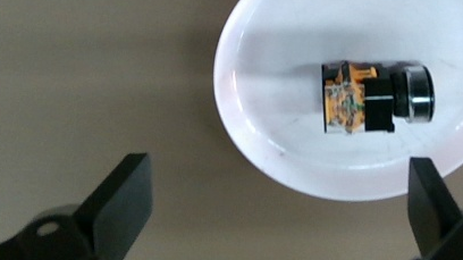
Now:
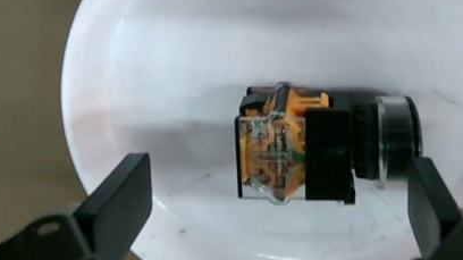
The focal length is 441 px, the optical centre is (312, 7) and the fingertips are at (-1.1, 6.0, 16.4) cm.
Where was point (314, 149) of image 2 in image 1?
[370, 102]
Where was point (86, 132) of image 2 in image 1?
[225, 99]
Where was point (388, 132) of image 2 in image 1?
[414, 89]
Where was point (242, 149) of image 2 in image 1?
[326, 105]
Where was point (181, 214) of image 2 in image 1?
[280, 143]
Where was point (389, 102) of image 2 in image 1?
[413, 70]
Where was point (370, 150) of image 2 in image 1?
[403, 100]
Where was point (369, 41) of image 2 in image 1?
[398, 31]
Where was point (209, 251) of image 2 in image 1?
[299, 165]
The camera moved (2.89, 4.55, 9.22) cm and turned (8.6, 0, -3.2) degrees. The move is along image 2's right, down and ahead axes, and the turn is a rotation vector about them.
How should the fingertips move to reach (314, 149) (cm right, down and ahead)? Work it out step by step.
Same point in image 1: (370, 102)
Lens distortion: small
Without the rotation = (370, 102) rotated by (-8.6, 0, 3.2) degrees = (365, 177)
Disparity in x = 365 - 314 = 51 px
Pixels from centre = 365 - 312 = 53 px
Depth = (focal length * move right - pixels from centre * move ahead) / disparity = (441 * 2.89 - 53 * 9.22) / 51 = (1274.49 - 488.66) / 51 = 785.83 / 51 = 15.4 cm
Right of the camera = (x - centre x) * depth / focal length = (314 - 312) * 15.4 / 441 = 0.1 cm
Down from the camera = (y - centre y) * depth / focal length = (149 - 7) * 15.4 / 441 = 5.0 cm
From the fingertips = (right, down, depth) - fingertips = (0.1, 5.0, 15.4) - (-1.1, 6.0, 16.4) = (1.2, -1.0, -1.0) cm
If I closed now, would that point be between the fingertips? maybe
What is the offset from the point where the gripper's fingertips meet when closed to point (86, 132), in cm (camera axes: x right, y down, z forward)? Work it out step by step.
Same point in image 1: (225, 99)
Lens distortion: small
Without the rotation = (225, 99) rotated by (-8.6, 0, 3.2) degrees = (214, 165)
Disparity in x = 214 - 86 = 128 px
Pixels from centre = 214 - 312 = -98 px
Depth = (focal length * move right - pixels from centre * move ahead) / disparity = (441 * 2.89 - (-98) * 9.22) / 128 = (1274.49 - (-903.56)) / 128 = 2178.05 / 128 = 17.0 cm
Right of the camera = (x - centre x) * depth / focal length = (86 - 312) * 17.0 / 441 = -8.7 cm
Down from the camera = (y - centre y) * depth / focal length = (132 - 7) * 17.0 / 441 = 4.8 cm
From the fingertips = (right, down, depth) - fingertips = (-8.7, 4.8, 17.0) - (-1.1, 6.0, 16.4) = (-7.6, -1.2, 0.6) cm
If I closed now, would that point be between the fingertips? no
